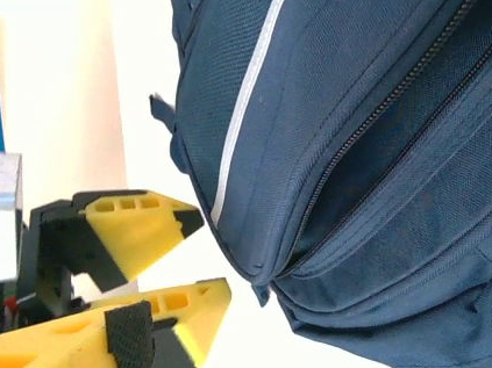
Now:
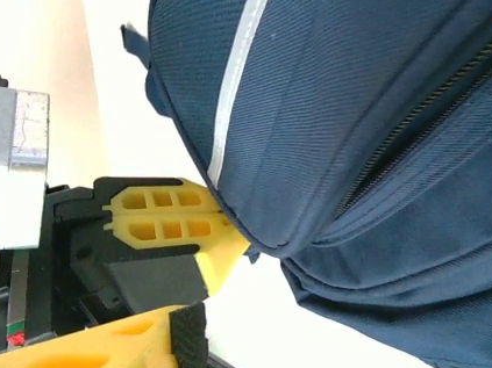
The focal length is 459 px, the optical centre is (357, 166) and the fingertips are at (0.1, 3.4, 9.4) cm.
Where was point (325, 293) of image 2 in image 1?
[313, 319]
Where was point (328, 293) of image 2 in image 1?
[314, 318]
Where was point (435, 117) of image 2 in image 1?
[390, 165]
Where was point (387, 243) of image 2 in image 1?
[358, 269]
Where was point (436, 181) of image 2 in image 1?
[393, 215]
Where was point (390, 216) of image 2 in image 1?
[360, 247]
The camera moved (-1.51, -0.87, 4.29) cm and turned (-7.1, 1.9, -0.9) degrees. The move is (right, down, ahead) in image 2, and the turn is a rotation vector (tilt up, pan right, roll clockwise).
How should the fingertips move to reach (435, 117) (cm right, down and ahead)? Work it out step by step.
Same point in image 1: (390, 165)
Lens distortion: small
Without the rotation = (390, 165) rotated by (7.1, -1.9, 0.9) degrees = (375, 108)
Disparity in x = 375 − 435 = -60 px
Pixels from centre = 375 − 357 = 18 px
Depth = (focal length × move right − pixels from centre × move ahead) / disparity = (459 × (-1.51) − 18 × 4.29) / (-60) = (-693.09 − 77.22) / (-60) = -770.31 / (-60) = 12.8 cm
Right of the camera = (x − centre x) × depth / focal length = (435 − 357) × 12.8 / 459 = 2.2 cm
Down from the camera = (y − centre y) × depth / focal length = (117 − 166) × 12.8 / 459 = -1.4 cm
Offset = (right, down, depth) − fingertips = (2.2, -1.4, 12.8) − (0.1, 3.4, 9.4) = (2.1, -4.8, 3.4) cm
Between the fingers? no
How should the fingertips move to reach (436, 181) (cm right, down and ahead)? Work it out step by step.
Same point in image 1: (393, 215)
Lens distortion: small
Without the rotation = (393, 215) rotated by (7.1, -1.9, 0.9) degrees = (377, 158)
Disparity in x = 377 − 436 = -59 px
Pixels from centre = 377 − 357 = 20 px
Depth = (focal length × move right − pixels from centre × move ahead) / disparity = (459 × (-1.51) − 20 × 4.29) / (-59) = (-693.09 − 85.8) / (-59) = -778.89 / (-59) = 13.2 cm
Right of the camera = (x − centre x) × depth / focal length = (436 − 357) × 13.2 / 459 = 2.3 cm
Down from the camera = (y − centre y) × depth / focal length = (181 − 166) × 13.2 / 459 = 0.4 cm
Offset = (right, down, depth) − fingertips = (2.3, 0.4, 13.2) − (0.1, 3.4, 9.4) = (2.2, -3.0, 3.8) cm
Between the fingers? no
